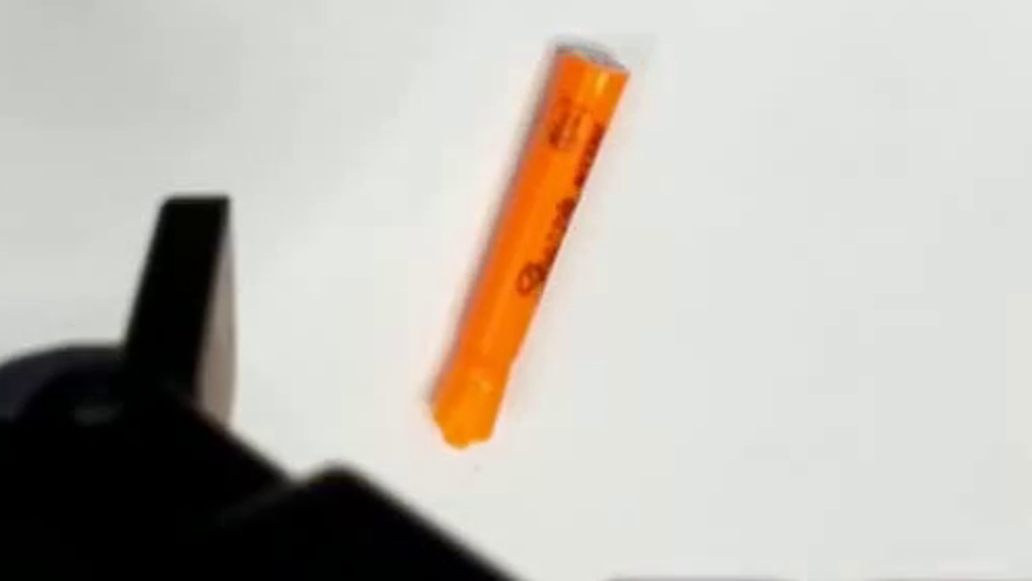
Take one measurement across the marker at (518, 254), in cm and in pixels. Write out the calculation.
True size ≈ 11.7 cm
Edges: (447, 440), (596, 52)
Apparent size = √((596 - 447)² + (440 - 52)²) = 416 px
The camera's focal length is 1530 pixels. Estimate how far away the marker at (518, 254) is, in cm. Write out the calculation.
Depth = focal length · true size / apparent size = 1530 · 11.7 / 416 = 43.0 cm
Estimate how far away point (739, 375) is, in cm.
46.2
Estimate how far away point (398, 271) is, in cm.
43.2
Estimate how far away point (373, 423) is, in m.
0.446
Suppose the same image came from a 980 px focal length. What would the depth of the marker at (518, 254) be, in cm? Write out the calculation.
Depth = focal length · true size / apparent size = 980 · 11.7 / 416 = 27.6 cm
